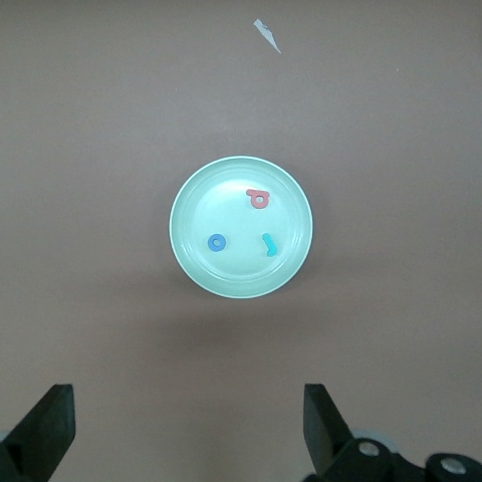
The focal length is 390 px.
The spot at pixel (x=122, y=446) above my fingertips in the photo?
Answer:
No.
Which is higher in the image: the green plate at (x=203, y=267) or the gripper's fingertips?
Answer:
The green plate at (x=203, y=267).
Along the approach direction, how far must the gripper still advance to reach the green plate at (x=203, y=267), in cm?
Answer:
39.7 cm.
